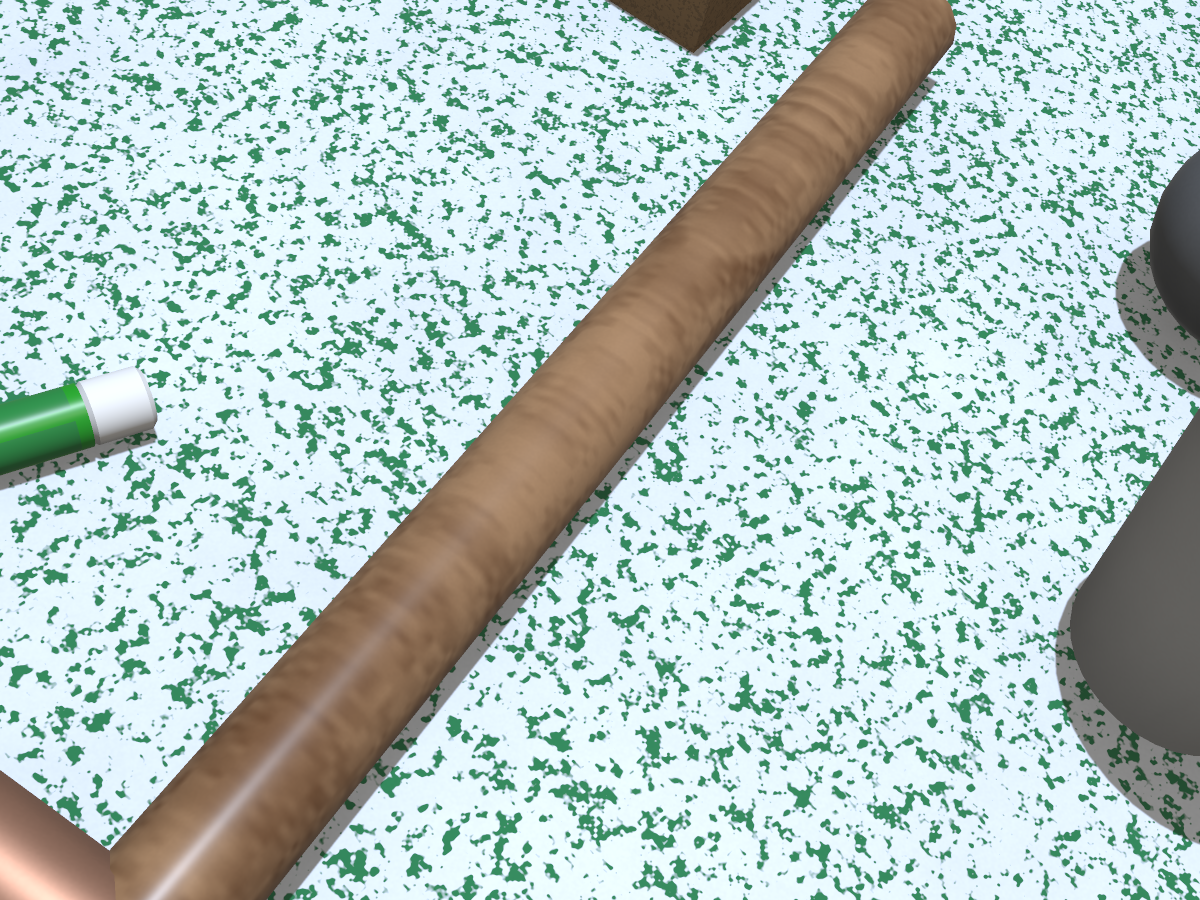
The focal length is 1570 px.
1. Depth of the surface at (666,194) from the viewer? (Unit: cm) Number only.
38
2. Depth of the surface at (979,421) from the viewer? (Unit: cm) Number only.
36
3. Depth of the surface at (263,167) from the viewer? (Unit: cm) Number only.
36
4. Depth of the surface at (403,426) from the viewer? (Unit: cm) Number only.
33
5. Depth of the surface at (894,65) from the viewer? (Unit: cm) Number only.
39
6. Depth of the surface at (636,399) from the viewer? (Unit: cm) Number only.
32
